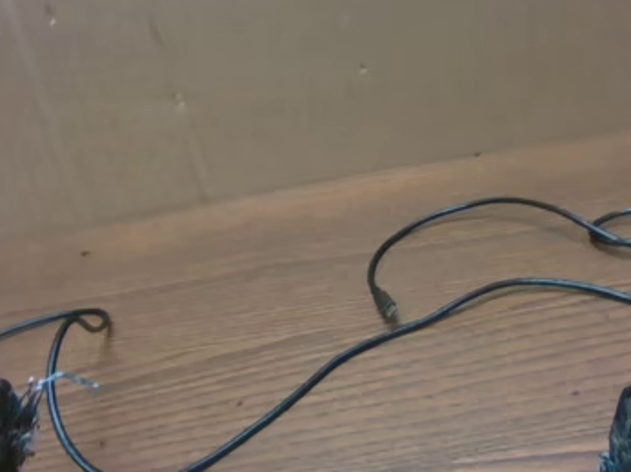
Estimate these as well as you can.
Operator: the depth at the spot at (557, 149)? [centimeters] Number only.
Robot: 58.3
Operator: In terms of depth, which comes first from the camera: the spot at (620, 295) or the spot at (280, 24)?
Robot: spot at (620, 295)
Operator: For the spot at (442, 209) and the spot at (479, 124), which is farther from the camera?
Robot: spot at (479, 124)
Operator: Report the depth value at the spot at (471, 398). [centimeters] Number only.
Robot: 33.4
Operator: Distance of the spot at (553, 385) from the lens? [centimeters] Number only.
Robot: 32.7
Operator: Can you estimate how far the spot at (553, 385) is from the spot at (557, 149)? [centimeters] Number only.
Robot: 32.7
